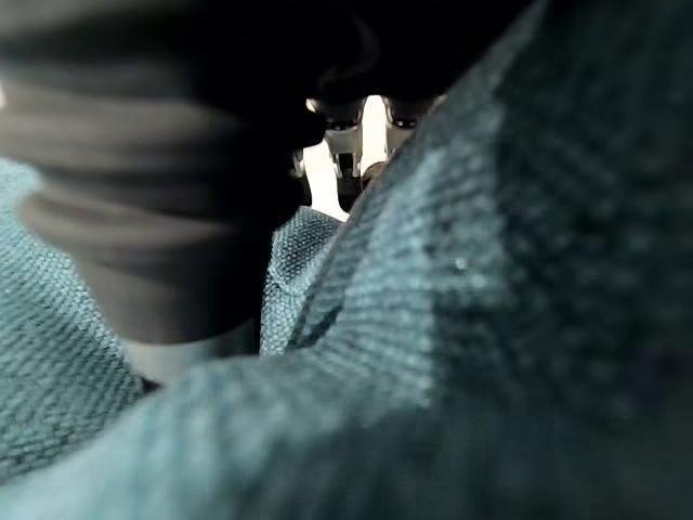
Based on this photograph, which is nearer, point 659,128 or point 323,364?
point 659,128

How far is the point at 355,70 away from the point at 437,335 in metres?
0.05

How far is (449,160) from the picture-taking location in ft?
0.22

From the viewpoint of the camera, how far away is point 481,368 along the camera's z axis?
5.2 cm

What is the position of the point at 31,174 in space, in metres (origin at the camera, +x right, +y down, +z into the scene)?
(-0.096, -0.033, 0.110)

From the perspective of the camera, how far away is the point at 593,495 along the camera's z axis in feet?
0.14

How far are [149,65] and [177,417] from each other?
60mm

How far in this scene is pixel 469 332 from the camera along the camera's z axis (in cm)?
5.8

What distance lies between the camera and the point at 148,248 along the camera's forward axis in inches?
2.37

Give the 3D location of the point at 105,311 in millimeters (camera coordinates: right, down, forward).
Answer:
(-49, 7, 74)

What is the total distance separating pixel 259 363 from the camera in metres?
0.08

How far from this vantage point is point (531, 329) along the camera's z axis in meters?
0.05

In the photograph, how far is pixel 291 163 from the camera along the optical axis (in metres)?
0.07

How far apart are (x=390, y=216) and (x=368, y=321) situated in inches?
0.96

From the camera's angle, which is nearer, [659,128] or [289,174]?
[659,128]

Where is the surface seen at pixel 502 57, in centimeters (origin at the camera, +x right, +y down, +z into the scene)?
(3.1, -3.9, 6.1)

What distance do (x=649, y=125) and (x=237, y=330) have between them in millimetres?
81

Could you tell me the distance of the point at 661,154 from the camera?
43 millimetres

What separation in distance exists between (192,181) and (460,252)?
49 millimetres

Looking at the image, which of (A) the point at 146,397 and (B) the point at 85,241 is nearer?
(B) the point at 85,241
